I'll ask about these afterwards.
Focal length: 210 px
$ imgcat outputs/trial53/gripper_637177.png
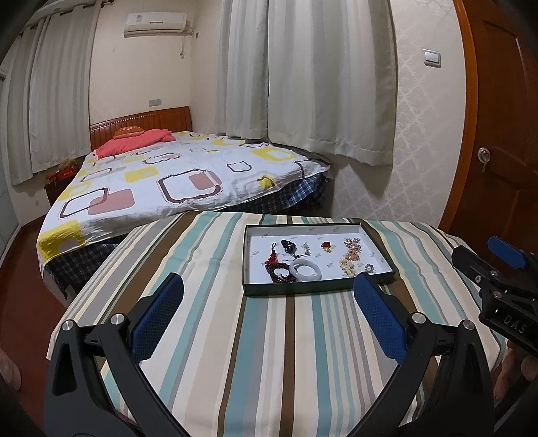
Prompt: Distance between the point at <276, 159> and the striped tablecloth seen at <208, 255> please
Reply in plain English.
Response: Close to 79.4 cm.

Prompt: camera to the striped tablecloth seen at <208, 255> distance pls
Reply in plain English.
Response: Roughly 47.5 cm.

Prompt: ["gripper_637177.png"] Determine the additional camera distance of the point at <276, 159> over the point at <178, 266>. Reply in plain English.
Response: 69.1 cm, approximately.

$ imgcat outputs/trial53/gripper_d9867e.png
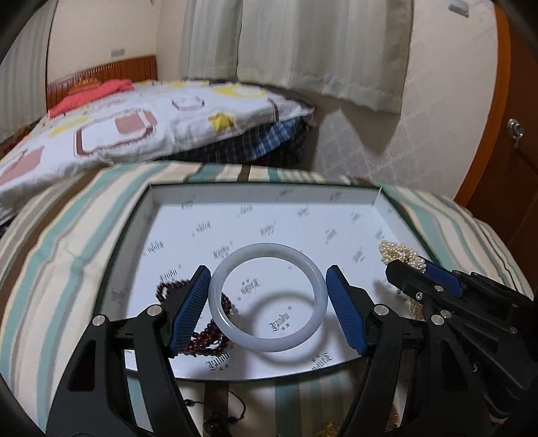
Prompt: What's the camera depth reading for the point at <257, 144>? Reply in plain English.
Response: Looks like 73.1 cm.

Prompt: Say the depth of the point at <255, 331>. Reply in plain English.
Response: Looks like 14.5 cm.

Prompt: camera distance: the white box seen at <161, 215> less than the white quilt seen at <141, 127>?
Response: Yes

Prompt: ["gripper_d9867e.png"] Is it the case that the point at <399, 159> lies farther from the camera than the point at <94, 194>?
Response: Yes

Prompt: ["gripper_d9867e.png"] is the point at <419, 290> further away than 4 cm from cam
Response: Yes

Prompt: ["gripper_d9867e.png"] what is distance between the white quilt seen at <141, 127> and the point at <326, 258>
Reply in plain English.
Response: That's roughly 57.9 cm.

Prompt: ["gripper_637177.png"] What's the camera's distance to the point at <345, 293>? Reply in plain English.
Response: Estimated at 38.2 cm.

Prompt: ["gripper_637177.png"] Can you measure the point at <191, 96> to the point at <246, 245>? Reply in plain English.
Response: They're about 266.8 cm apart.

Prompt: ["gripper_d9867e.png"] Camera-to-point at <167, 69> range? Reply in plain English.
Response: 160.8 cm, roughly.

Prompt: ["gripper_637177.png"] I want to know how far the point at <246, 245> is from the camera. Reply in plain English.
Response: The depth is 51.3 cm.

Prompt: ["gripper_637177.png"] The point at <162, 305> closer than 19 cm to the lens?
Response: Yes

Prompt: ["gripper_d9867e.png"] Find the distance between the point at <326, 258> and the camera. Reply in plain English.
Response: 21.1 cm, roughly.

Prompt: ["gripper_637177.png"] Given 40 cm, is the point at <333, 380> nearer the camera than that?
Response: Yes

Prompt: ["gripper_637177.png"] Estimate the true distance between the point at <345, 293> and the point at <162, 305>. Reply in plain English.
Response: They're about 38.2 cm apart.

